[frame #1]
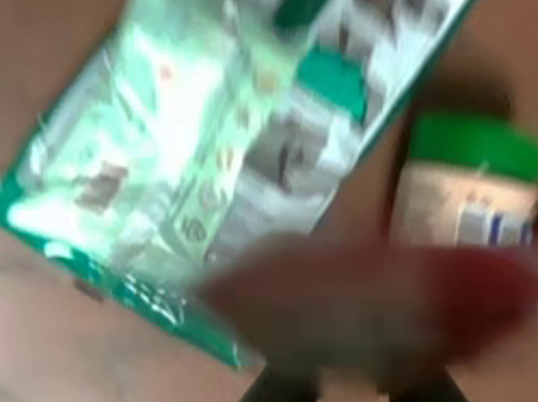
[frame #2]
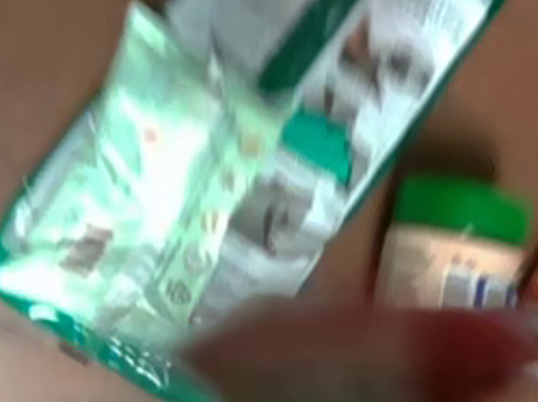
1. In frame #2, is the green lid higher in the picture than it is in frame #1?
No
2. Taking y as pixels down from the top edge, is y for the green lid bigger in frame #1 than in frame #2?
No
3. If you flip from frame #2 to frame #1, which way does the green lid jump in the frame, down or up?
Up
